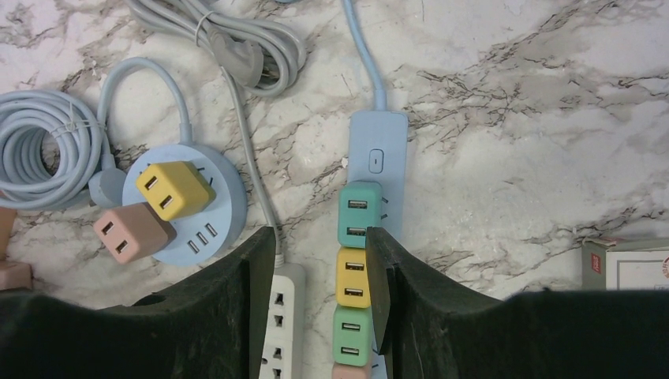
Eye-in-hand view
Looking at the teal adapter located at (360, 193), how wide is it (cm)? My estimate is 2.7 centimetres.
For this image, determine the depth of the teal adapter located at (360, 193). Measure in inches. About 8.7 inches from the camera.
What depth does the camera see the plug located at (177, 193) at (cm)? The depth is 24.5 centimetres.
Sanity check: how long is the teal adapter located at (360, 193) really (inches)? close to 1.7 inches
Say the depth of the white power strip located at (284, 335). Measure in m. The depth is 0.290 metres.
